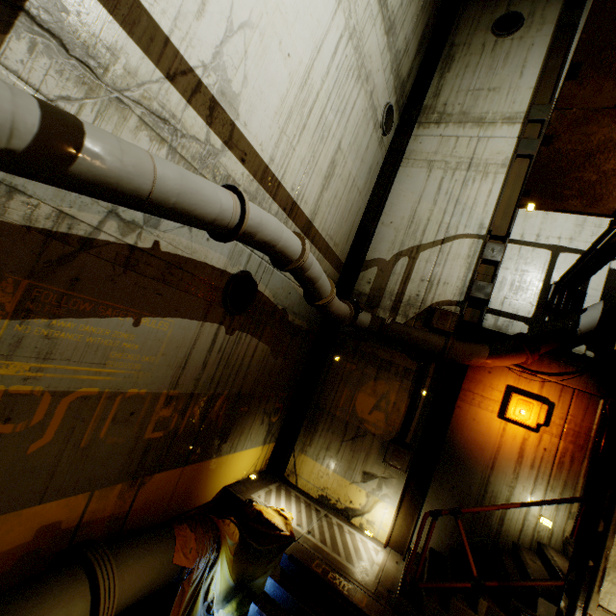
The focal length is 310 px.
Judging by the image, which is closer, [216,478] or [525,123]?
[216,478]

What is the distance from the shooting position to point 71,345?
3428 millimetres

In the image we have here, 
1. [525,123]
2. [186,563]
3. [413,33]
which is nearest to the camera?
[186,563]

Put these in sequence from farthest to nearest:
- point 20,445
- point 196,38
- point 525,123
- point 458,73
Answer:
point 458,73, point 525,123, point 196,38, point 20,445

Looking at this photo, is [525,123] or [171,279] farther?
[525,123]

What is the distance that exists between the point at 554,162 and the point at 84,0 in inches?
212

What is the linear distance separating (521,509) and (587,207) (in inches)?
233

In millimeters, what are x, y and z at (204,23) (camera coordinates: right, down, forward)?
(-1237, -3402, 3684)

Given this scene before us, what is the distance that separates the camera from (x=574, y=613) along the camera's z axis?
155 inches

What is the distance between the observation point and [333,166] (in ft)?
23.3

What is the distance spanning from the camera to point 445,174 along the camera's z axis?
8828 mm

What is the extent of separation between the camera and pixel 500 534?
6.36 metres

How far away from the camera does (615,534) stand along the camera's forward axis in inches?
156

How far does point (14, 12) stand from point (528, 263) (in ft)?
30.2

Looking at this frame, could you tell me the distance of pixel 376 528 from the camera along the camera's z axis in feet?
23.9

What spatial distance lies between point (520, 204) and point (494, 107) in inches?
229

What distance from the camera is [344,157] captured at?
7.40m

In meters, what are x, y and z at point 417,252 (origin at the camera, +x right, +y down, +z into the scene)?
(3.04, -1.54, 8.58)

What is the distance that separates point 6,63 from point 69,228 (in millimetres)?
1322

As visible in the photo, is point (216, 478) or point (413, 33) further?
point (413, 33)

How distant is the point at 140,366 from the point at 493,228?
27.7 ft

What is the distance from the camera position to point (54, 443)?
3562mm

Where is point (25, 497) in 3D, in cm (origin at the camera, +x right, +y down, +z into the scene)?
(-317, 213, 346)
